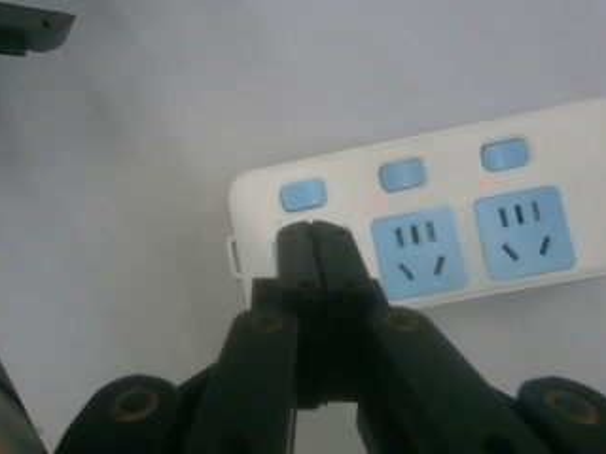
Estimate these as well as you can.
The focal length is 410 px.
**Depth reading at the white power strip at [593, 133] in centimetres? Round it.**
17 cm.

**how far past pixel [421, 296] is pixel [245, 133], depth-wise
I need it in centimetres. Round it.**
3 cm.

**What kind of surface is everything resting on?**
A plain, light grey surface

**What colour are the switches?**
Light blue

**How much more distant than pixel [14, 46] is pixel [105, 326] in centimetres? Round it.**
5 cm.

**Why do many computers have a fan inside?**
The fan moves air to carry heat away from parts such as the processor.

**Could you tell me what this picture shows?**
A dark robotic gripper is positioned over a power strip with sockets and switches, lying on a plain pale surface.

